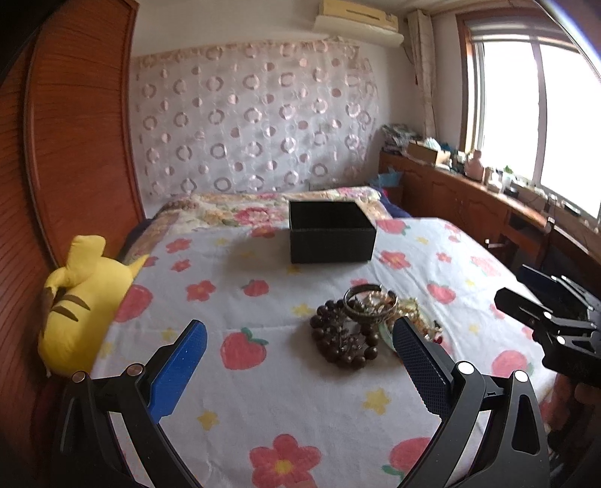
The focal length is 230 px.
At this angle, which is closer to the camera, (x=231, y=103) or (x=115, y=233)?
(x=115, y=233)

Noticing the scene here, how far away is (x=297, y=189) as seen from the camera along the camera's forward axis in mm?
2178

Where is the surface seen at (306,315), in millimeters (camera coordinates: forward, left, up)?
(261, -7, -69)

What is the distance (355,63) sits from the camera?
1.570m

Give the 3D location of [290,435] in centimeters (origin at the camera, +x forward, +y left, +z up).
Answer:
(14.4, 0.8, -14.4)

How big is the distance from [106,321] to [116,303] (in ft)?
0.205

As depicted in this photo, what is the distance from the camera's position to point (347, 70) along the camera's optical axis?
1.604m

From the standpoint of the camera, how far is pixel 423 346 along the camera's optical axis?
0.261 ft

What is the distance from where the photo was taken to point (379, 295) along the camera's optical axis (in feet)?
0.933

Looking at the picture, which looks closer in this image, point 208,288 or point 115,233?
point 208,288

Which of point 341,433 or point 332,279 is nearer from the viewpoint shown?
point 341,433

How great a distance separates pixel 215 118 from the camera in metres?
1.651

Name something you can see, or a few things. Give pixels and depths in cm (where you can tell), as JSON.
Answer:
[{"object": "wooden wardrobe", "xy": [75, 150]}, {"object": "yellow plush toy", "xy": [81, 297]}, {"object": "metal bangle", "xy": [370, 302]}, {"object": "open black box", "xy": [331, 232], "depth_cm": 32.0}, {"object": "flowered bedspread", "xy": [263, 394], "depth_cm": 17.7}, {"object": "dark bead bracelet", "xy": [340, 342]}]

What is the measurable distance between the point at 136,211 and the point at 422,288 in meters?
1.338

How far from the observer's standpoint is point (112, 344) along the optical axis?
0.642ft

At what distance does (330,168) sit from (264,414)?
7.227ft

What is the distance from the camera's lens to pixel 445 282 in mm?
308

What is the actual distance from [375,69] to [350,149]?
92.6 centimetres
